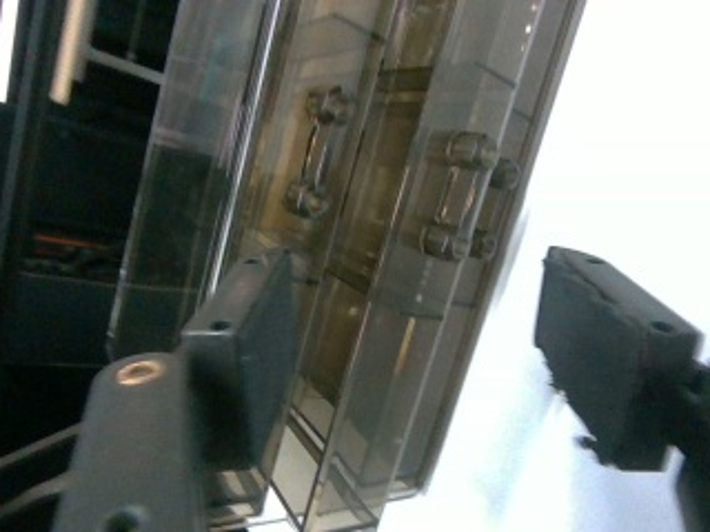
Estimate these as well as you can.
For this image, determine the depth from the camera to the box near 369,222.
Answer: Approximately 0.143 m
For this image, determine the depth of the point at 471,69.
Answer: Approximately 0.133 m
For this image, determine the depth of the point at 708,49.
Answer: Approximately 0.128 m
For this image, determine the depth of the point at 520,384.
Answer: Approximately 0.162 m
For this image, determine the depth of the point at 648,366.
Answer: Approximately 0.069 m
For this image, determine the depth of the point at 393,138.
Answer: Approximately 0.139 m
